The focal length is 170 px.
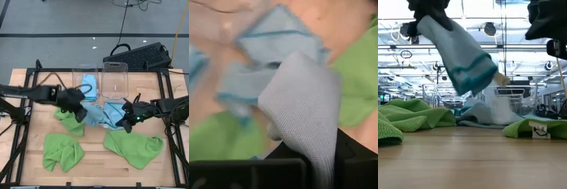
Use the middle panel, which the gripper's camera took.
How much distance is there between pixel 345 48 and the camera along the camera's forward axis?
0.40 metres

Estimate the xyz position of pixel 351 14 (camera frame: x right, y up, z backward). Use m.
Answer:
(0.181, 0.211, -0.433)

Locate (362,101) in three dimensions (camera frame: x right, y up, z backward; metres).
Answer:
(0.173, -0.016, -0.361)

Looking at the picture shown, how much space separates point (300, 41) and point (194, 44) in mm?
200

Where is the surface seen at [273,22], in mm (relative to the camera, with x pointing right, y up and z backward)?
(-21, 151, -358)

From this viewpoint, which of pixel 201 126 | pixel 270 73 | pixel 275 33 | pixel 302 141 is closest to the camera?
pixel 302 141

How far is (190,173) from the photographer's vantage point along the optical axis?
0.122ft

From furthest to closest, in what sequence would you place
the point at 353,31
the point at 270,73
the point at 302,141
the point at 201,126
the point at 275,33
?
the point at 353,31
the point at 275,33
the point at 270,73
the point at 201,126
the point at 302,141

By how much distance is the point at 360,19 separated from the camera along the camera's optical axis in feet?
1.44

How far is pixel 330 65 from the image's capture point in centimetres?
37.4

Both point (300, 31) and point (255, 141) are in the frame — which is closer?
point (255, 141)

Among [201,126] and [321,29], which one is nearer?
[201,126]

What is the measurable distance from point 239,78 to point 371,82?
293 mm

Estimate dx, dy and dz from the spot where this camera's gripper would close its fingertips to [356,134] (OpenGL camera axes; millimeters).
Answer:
(140, -67, -247)

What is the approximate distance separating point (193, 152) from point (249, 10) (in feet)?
0.90

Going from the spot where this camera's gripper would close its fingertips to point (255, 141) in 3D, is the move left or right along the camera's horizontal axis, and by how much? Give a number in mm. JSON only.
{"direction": "left", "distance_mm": 60}

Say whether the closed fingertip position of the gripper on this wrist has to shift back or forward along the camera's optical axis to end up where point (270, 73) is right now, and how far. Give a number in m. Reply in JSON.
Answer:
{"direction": "forward", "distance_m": 0.181}

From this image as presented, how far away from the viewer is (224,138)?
26.0 cm

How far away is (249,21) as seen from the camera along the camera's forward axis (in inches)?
13.46

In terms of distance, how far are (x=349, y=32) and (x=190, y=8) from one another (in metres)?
0.35

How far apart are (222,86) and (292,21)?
0.21 m

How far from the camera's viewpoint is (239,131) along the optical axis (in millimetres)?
266

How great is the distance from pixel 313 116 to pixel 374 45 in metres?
0.42

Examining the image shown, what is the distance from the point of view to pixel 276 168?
35 mm

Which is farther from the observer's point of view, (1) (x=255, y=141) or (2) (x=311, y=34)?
(2) (x=311, y=34)

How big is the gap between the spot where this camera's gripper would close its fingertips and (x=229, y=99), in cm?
18.9

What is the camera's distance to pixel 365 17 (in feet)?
1.46
